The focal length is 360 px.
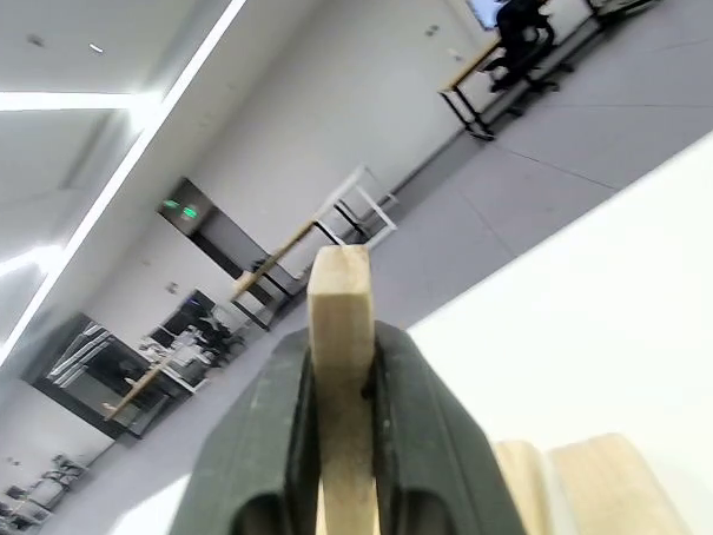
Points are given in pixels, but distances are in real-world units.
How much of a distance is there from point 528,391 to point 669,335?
0.104 meters

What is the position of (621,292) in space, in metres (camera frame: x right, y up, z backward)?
(0.221, -0.021, -0.295)

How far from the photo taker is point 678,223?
0.308 m

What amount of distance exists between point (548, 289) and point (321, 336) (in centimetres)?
34.8

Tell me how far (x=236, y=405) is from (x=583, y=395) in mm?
272

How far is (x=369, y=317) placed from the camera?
0.233 ft

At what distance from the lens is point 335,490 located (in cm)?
8.0

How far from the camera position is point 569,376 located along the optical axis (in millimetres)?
273

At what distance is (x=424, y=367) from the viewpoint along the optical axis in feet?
0.228

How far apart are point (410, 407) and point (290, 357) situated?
0.029m

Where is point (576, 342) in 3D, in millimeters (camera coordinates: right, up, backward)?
(182, -62, -290)

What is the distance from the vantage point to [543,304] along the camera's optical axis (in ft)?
1.131

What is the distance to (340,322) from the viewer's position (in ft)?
0.231

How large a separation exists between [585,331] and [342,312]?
297 millimetres

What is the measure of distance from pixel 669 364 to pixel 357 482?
25.3 centimetres

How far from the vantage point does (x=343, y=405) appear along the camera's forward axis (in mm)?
73

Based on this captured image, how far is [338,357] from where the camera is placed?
0.071 m

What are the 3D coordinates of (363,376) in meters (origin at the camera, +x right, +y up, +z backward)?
(0.001, -0.022, -0.071)
